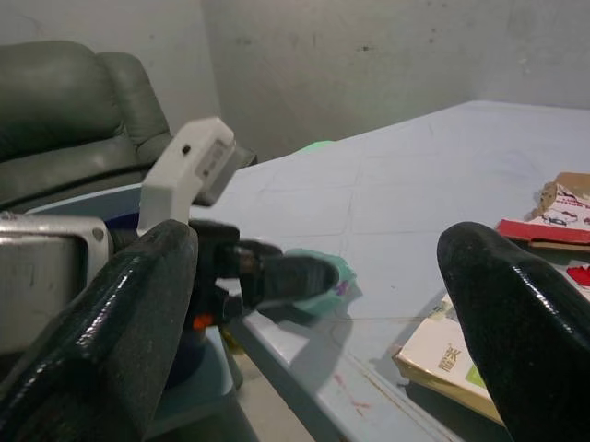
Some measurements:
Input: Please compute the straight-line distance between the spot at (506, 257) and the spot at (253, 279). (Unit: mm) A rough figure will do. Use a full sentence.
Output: The actual distance between the spot at (506, 257) and the spot at (253, 279) is close to 159 millimeters.
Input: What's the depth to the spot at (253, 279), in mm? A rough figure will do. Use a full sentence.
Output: Relative to the camera, the spot at (253, 279) sits at a depth of 217 millimeters.
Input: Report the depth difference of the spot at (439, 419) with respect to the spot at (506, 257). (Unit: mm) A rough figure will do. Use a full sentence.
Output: The spot at (439, 419) sits deeper in the scene than the spot at (506, 257), by 119 millimeters.
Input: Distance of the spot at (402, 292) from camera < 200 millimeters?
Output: no
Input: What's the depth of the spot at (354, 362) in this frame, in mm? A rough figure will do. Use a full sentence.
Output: From the viewpoint of this photo, the spot at (354, 362) is 231 millimeters away.
